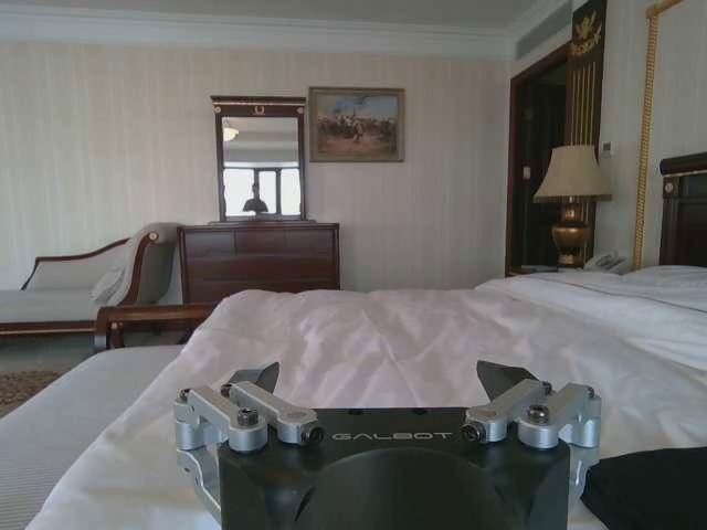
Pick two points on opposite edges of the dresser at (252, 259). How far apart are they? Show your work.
True size ≈ 114.6 cm
Edges: (181, 265), (339, 253)
Apparent size = √((339 - 181)² + (265 - 253)²) = 158 px
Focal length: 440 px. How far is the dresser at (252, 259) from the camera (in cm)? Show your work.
Depth = focal length × true size / apparent size = 440 × 114.6 / 158 = 319.1 cm
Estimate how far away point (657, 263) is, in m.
2.29
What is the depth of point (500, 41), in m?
3.77
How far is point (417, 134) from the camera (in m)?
3.76
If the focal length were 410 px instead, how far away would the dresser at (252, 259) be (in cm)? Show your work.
Depth = focal length × true size / apparent size = 410 × 114.6 / 158 = 297.4 cm
